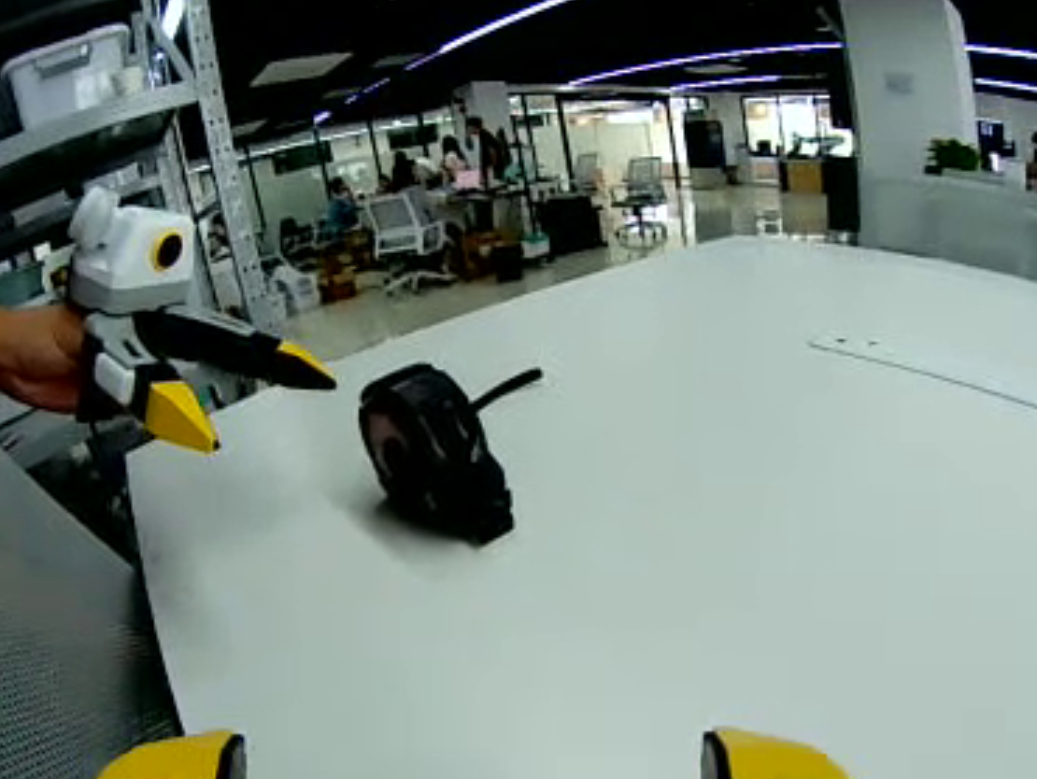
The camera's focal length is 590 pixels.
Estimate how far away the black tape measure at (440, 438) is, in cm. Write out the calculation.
True span ≈ 8.1 cm
Endpoints: (424, 522), (453, 379)
Span in pixels = √((453 - 424)² + (522 - 379)²) = 146 px
Depth = focal length × true span / span in pixels = 590 × 8.1 / 146 = 32.7 cm
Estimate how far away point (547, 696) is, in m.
0.220
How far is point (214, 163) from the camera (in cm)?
90.7
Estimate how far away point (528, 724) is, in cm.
20.9
